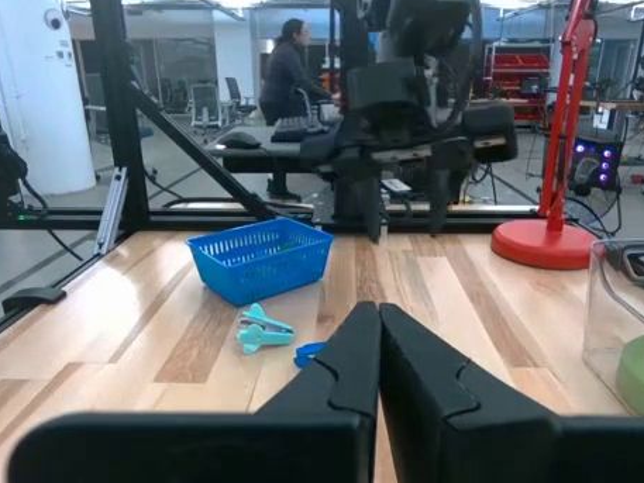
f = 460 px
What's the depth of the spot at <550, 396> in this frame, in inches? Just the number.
14.3
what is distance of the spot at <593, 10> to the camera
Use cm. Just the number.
55.5
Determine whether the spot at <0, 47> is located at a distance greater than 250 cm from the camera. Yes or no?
Yes
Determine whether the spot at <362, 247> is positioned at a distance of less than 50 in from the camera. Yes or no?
Yes
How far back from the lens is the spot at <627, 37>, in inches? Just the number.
149.6
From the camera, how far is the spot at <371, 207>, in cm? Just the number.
40.6
